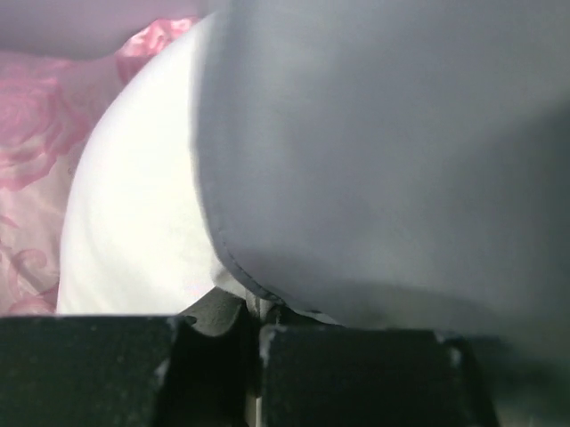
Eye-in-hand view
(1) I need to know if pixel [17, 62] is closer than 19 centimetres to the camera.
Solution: No
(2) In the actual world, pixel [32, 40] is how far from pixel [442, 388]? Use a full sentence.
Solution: The estimated distance from pixel [442, 388] to pixel [32, 40] is 695 millimetres.
